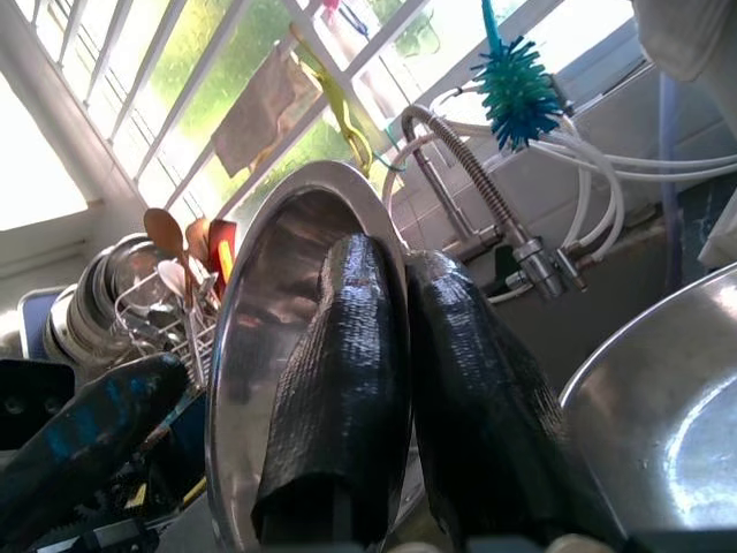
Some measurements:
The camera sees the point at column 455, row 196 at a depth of 57.1 cm.
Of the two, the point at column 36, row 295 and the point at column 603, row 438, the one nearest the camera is the point at column 603, row 438.
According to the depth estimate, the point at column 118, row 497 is 18.5 cm from the camera.
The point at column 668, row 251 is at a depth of 41.0 cm.
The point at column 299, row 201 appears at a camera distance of 15.5 cm.
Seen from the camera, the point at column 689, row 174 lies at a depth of 38.2 cm.
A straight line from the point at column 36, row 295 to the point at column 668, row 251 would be 121.5 cm long.
